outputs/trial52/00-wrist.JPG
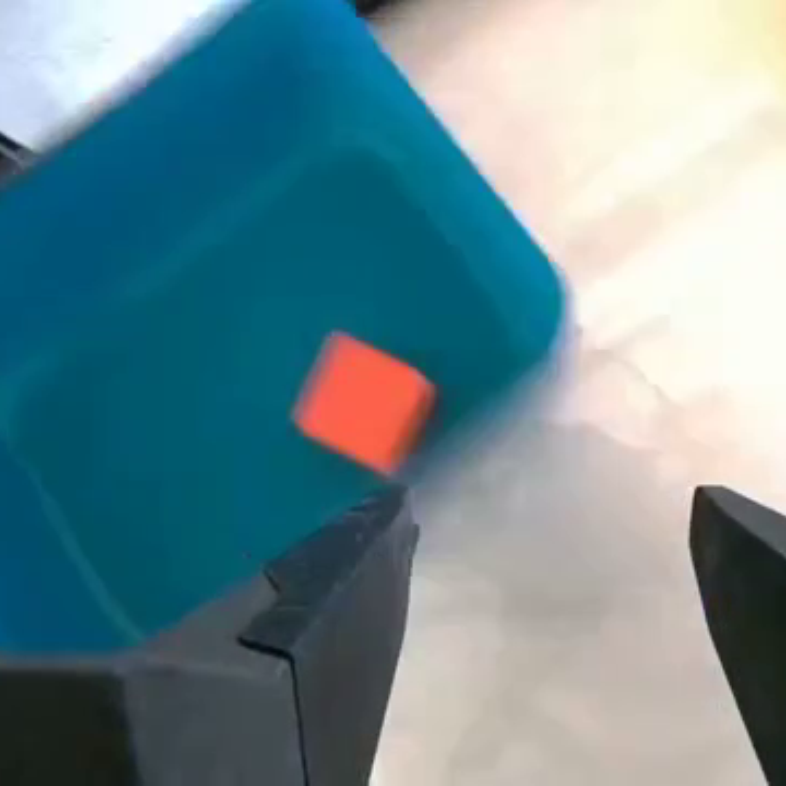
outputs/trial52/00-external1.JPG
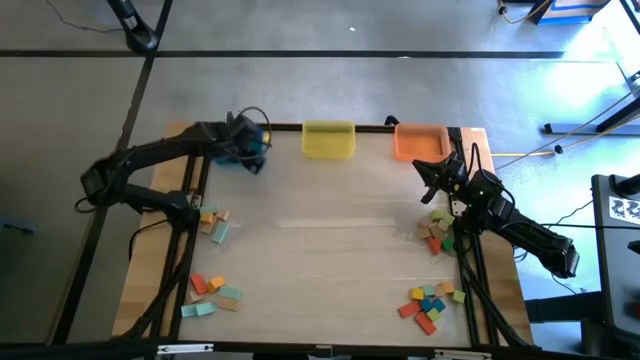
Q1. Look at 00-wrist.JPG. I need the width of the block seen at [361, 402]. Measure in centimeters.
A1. 3.8

